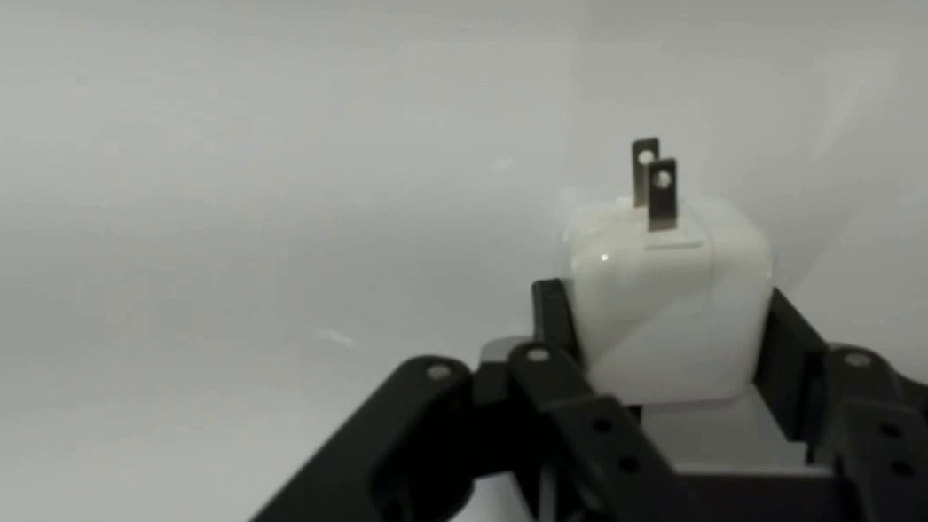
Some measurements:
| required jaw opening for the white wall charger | 4.5 cm |
